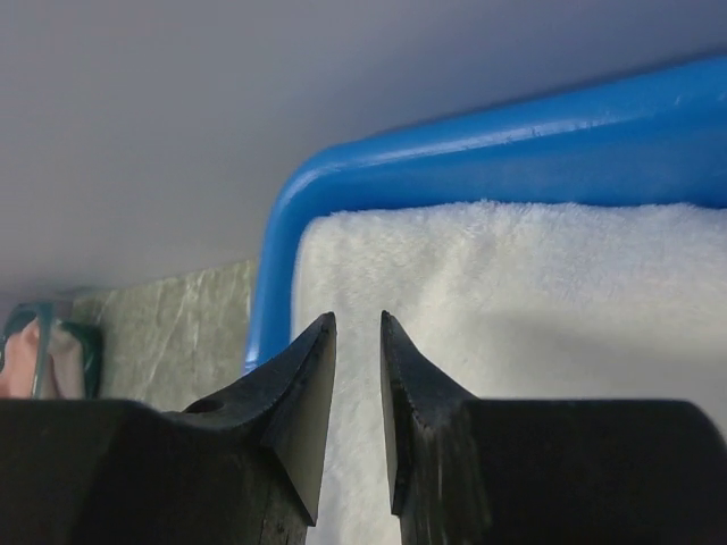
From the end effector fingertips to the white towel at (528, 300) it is 3 inches.
